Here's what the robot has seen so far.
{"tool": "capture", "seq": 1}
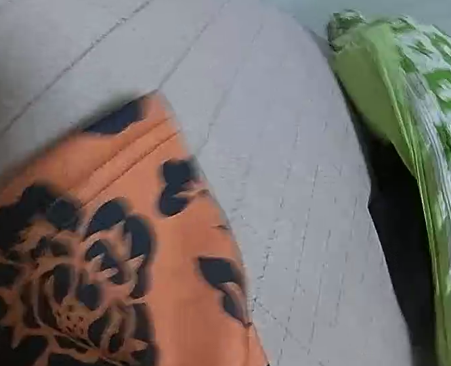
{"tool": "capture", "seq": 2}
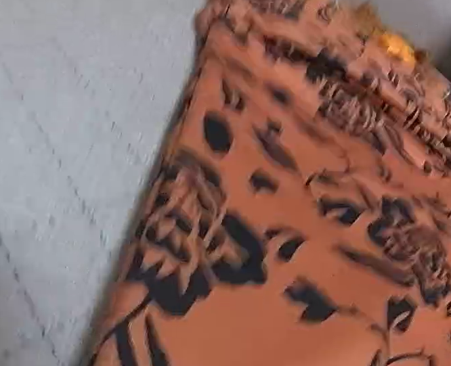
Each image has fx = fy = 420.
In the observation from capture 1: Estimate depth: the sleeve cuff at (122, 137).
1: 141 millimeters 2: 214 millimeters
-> 1
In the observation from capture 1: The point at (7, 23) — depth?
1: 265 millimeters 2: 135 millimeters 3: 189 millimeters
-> 2
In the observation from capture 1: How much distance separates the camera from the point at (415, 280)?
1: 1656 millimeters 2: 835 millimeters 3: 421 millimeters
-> 3
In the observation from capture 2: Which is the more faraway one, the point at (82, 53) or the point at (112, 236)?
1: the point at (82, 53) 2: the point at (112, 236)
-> 1
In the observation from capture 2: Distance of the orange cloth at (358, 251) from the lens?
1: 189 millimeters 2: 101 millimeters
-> 1
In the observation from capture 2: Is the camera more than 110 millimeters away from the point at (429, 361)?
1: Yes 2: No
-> 1
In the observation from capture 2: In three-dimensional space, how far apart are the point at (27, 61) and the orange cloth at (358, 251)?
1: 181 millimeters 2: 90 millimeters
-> 1
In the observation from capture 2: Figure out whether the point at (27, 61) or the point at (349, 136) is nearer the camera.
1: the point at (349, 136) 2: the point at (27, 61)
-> 2
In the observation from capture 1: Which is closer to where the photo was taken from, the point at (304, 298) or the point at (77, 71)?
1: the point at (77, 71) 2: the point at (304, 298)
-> 1
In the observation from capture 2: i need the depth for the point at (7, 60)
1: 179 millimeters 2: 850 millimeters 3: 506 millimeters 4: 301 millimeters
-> 1
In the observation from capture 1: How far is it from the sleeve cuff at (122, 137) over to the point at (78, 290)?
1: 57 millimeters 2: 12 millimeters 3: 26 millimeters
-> 1
